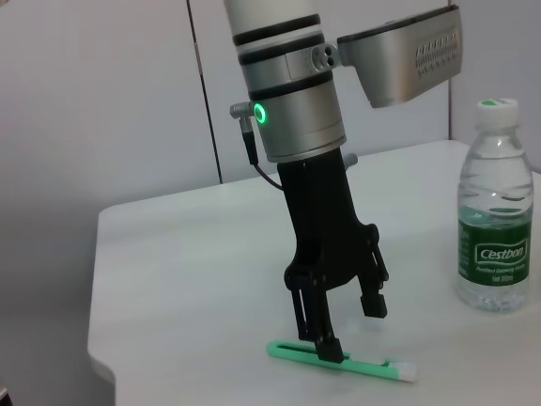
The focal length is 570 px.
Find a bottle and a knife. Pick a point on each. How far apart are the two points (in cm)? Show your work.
Bottle: pixel (495, 242), depth ~ 46.5 cm
Knife: pixel (339, 361), depth ~ 42.1 cm
Gap across the image ~ 15.6 cm
Depth gap = 46.5 - 42.1 = 4.4 cm
Straight-line distance = sqrt(gap across the image**2 + depth gap**2) = sqrt(15.6**2 + 4.4**2) = 16.2 cm
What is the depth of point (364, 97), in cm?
92.6
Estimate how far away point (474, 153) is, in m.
0.459
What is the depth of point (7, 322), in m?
0.881
